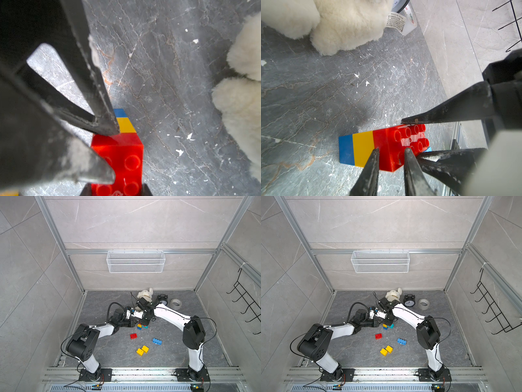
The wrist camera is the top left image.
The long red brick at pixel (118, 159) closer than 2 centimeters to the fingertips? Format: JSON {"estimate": false}
